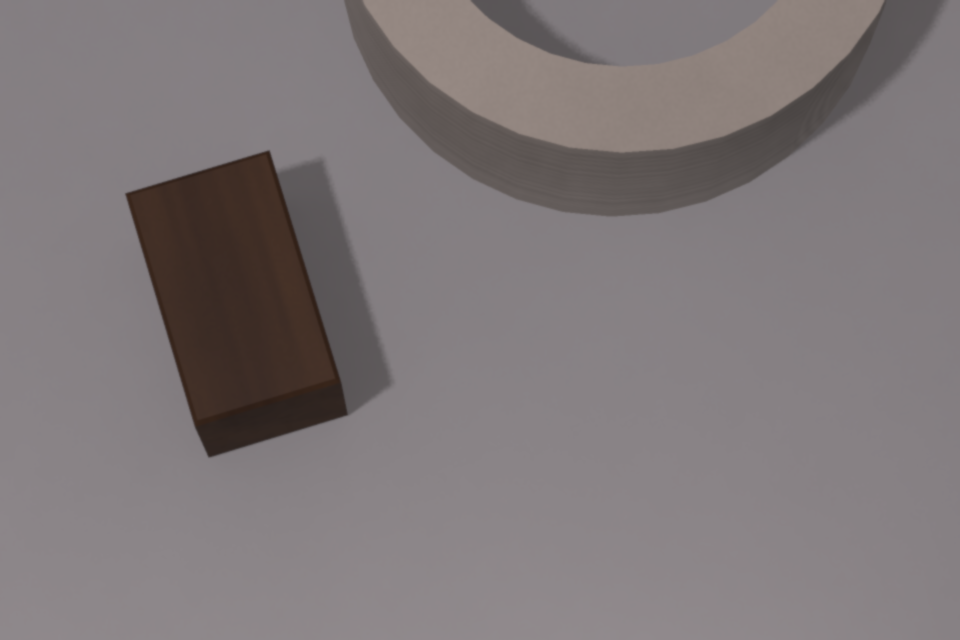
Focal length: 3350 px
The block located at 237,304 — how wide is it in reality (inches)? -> 1.1 inches
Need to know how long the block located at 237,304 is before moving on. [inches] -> 2.1 inches
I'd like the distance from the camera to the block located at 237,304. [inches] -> 24.2 inches
